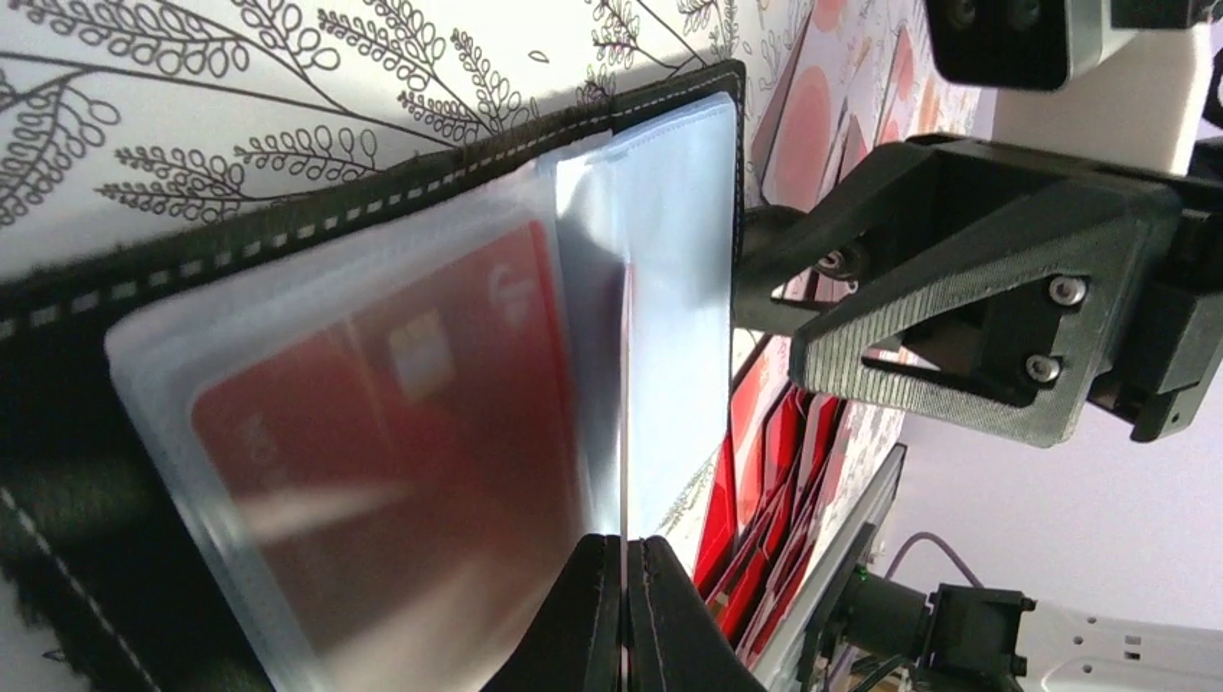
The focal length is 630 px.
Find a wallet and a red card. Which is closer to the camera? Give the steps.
Wallet: pixel (108, 565), depth ≈ 6.3 cm
Red card: pixel (388, 438), depth ≈ 8.3 cm
Depths: 6.3 < 8.3
Closer to the camera: wallet
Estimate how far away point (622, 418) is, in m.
0.117
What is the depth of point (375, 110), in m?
0.080
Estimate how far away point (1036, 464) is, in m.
0.710
